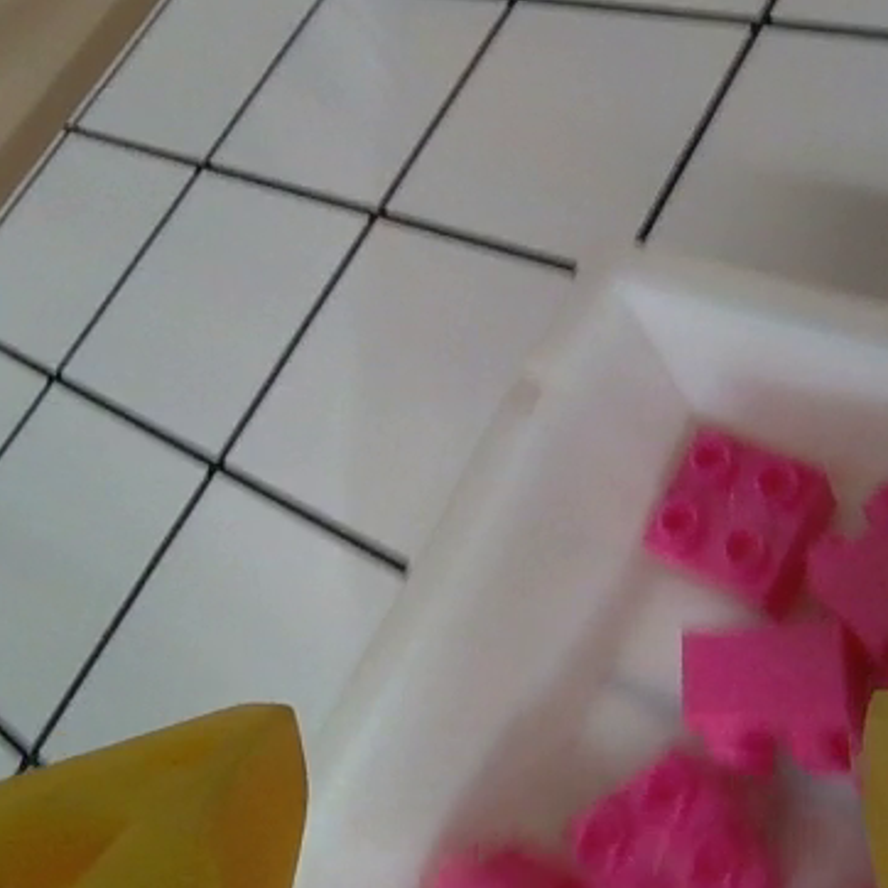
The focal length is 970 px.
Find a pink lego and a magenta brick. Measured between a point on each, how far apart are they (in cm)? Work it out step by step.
Pink lego: pixel (739, 511), depth ≈ 21.2 cm
Magenta brick: pixel (673, 854), depth ≈ 18.4 cm
Offset across the image ≈ 6.5 cm
Depth offset = 21.2 - 18.4 = 2.8 cm
Straight-line distance = √(offset across the image² + depth offset²) = √(6.5² + 2.8²) = 7.1 cm
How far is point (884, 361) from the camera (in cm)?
15.9
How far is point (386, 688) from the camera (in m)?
0.17
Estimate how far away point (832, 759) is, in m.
0.18
